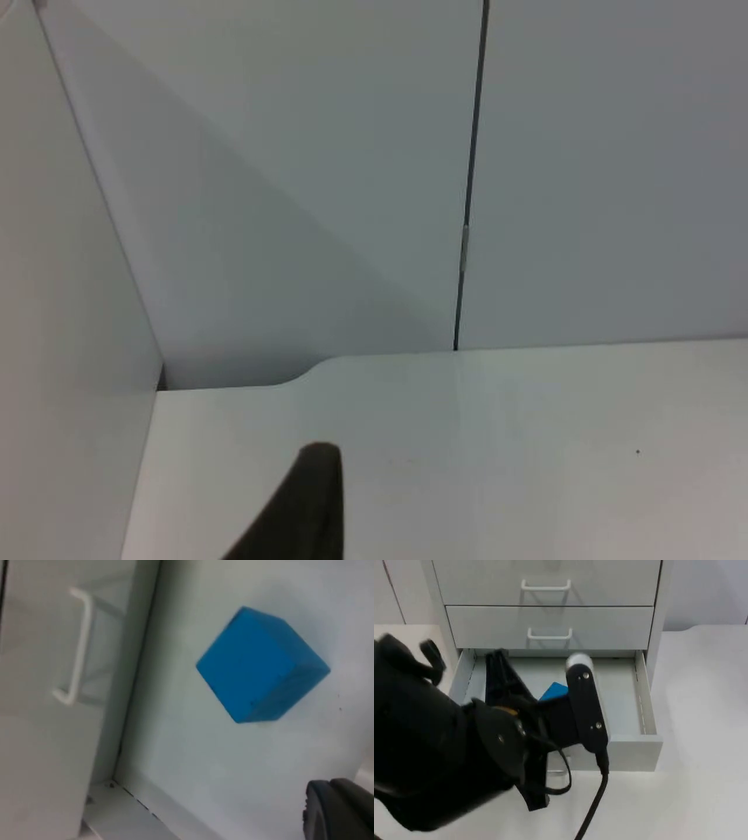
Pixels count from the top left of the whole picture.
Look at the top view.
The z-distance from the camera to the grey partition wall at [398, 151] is 19.2 inches.
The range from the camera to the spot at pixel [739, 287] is 23.6 inches.
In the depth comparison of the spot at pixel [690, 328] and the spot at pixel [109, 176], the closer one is the spot at pixel [109, 176].
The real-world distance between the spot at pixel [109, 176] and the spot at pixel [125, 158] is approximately 0.8 inches.
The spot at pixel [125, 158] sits 19.0 inches from the camera.
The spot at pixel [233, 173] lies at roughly 19.5 inches from the camera.
